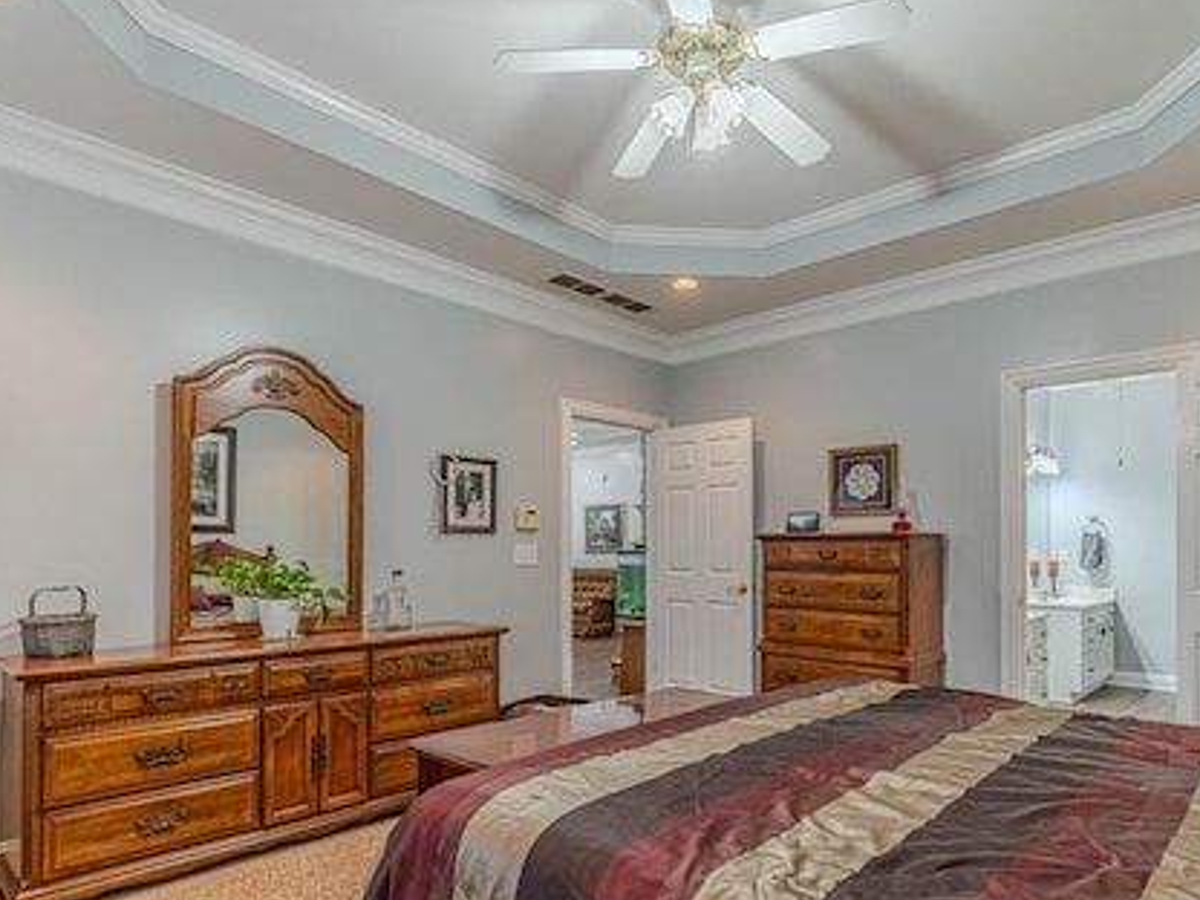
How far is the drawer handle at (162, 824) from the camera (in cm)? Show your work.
Endpoints: (134, 829), (185, 816)
True span ≈ 18.2 cm
Span in the image = sqrt((185 - 134)^2 + (829 - 816)^2) = 53 px
Focal length ≈ 780 px
Depth = focal length * true span / span in the image = 780 * 18.2 / 53 = 267.8 cm
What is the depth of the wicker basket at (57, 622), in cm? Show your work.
Endpoints: (18, 622), (96, 622)
True span ≈ 26.7 cm
Span in the image = 96 - 18 = 78 px
Depth = focal length * true span / span in the image = 780 * 26.7 / 78 = 267.0 cm
